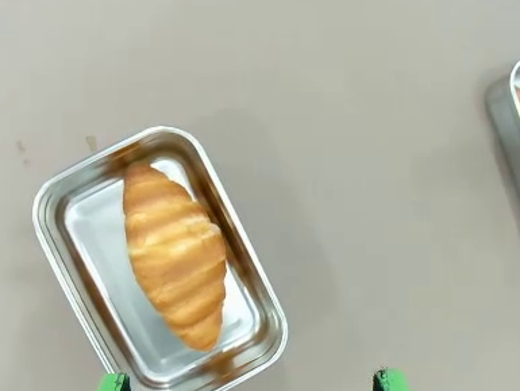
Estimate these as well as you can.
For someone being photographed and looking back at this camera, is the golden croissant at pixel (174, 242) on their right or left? right
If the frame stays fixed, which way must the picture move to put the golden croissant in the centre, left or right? right
